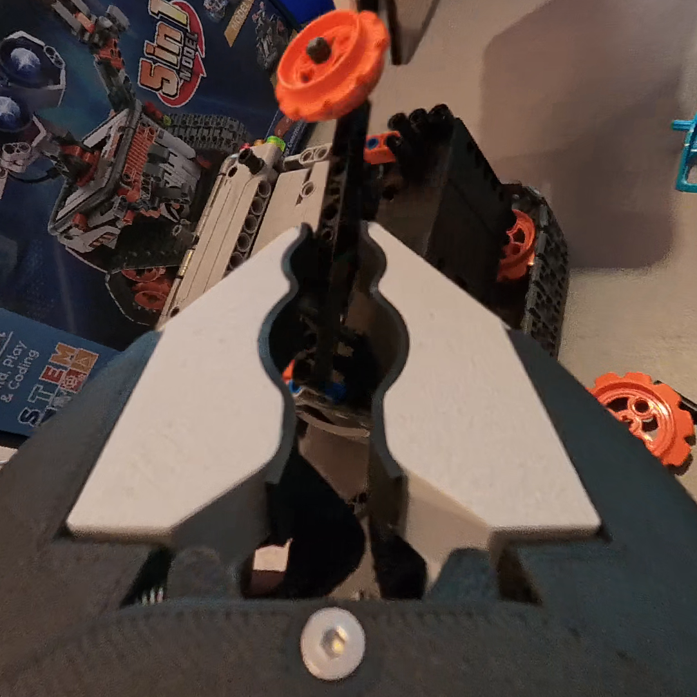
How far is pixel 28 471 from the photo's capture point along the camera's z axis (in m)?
0.071

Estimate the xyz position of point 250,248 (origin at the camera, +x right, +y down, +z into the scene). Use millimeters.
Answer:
(-38, -41, 196)

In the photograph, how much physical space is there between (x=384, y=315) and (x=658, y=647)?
0.062 meters

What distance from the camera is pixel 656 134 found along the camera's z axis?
9.31 inches

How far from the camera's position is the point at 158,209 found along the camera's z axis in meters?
0.303

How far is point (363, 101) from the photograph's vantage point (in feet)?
0.474

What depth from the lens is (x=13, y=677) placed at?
51mm

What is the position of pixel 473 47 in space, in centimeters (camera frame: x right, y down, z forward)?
(8.1, -19.9, 31.5)

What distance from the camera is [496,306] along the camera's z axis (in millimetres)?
227

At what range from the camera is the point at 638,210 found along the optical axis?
0.231 meters

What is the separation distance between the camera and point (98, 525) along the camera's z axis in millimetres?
66

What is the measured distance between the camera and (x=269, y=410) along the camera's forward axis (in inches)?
3.16

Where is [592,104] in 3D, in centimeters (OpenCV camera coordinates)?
(12.7, -13.0, 25.8)
